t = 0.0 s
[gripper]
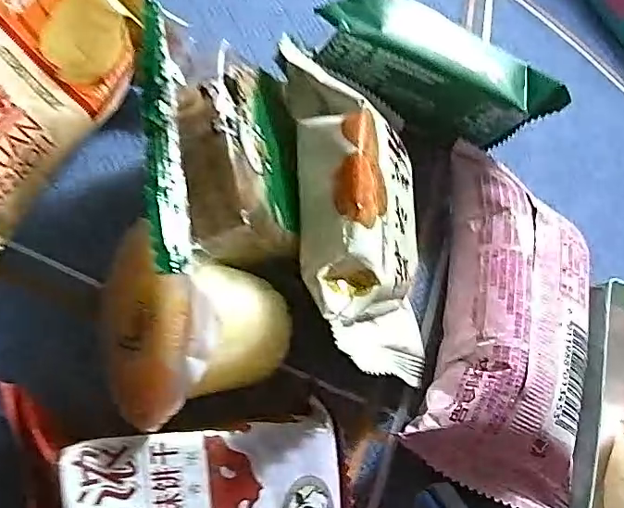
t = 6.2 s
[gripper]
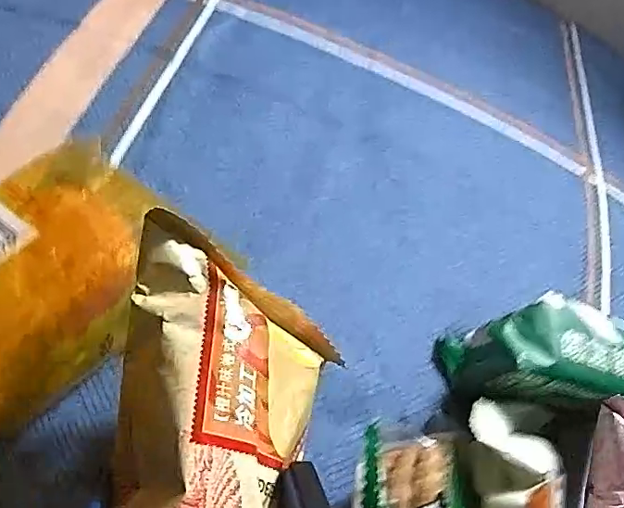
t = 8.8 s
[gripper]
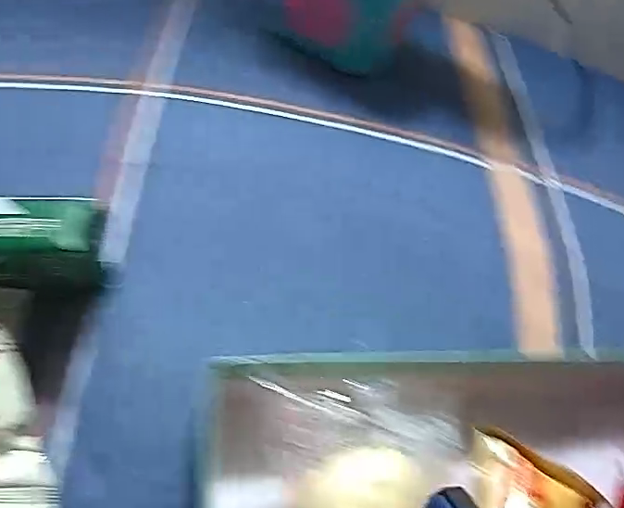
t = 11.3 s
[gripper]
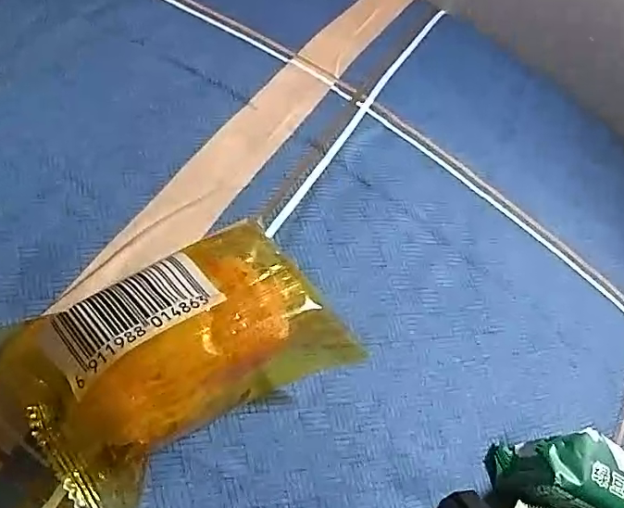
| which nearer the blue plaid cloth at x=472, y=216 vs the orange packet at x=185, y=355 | The orange packet |
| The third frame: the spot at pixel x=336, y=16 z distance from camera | 0.311m |
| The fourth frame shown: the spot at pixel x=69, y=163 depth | 0.217m |
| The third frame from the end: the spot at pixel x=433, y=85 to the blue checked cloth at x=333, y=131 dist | 0.067m |
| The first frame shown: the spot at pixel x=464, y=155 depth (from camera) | 0.190m |
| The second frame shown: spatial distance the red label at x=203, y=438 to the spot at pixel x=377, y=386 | 0.086m |
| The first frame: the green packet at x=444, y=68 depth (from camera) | 0.164m |
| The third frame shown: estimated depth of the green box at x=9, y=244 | 0.178m |
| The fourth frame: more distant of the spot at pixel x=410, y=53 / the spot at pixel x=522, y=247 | The spot at pixel x=410, y=53 |
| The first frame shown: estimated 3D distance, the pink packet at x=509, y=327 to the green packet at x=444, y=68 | 0.077m |
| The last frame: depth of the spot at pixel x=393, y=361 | 0.217m |
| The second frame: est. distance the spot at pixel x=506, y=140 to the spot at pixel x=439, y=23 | 0.079m |
